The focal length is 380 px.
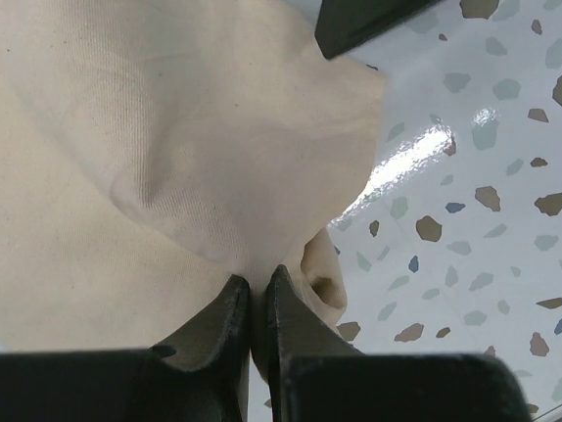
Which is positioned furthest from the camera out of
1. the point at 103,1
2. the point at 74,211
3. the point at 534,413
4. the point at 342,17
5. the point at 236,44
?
the point at 534,413

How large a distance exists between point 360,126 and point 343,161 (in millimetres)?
22

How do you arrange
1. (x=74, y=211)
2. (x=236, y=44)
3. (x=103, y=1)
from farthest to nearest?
1. (x=74, y=211)
2. (x=236, y=44)
3. (x=103, y=1)

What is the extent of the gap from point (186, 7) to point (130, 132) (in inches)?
2.79

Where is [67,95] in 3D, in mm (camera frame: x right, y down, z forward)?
(-99, -54, 176)

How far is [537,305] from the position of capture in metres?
0.252

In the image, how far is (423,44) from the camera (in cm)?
21.0

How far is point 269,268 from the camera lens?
5.66 inches

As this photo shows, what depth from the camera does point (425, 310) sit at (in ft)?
0.829

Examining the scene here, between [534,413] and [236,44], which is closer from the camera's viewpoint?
[236,44]

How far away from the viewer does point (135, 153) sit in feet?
0.560

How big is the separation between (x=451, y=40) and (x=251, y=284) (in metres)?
0.181

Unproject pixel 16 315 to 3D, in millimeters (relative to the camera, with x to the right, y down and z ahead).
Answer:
(-169, 67, 244)

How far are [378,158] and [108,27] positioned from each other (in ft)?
0.508

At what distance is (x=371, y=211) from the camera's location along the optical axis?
9.23 inches

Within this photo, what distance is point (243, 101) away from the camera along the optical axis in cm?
19.9

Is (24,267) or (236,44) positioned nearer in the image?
(236,44)

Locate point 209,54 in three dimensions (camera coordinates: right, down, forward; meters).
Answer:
(-0.037, -0.080, 0.193)

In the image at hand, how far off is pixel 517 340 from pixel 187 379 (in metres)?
0.286

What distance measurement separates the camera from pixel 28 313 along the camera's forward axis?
243 mm

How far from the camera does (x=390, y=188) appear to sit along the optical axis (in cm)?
23.1

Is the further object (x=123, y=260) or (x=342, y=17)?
(x=123, y=260)

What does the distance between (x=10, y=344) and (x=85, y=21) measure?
0.703 ft
